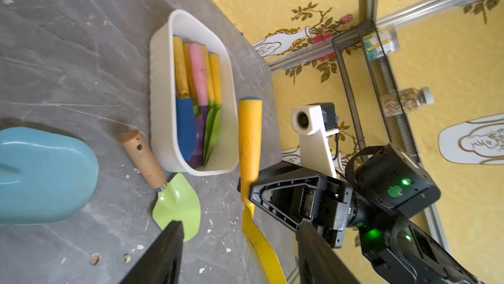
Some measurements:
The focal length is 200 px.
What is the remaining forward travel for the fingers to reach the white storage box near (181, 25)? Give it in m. 0.314 metres
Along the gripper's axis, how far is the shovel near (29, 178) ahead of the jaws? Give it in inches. 2.9 inches
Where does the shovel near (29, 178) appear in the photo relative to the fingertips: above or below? above
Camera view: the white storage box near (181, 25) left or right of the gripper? left
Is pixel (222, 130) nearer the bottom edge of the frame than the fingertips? no
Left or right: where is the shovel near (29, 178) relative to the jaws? left
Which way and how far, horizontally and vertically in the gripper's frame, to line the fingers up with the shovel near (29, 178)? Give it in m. 0.183 metres left / 0.037 metres down
